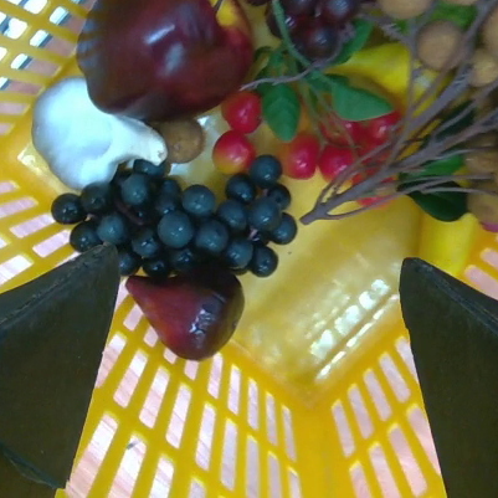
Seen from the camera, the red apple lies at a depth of 21.4 cm.
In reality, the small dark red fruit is 5.0 cm wide.
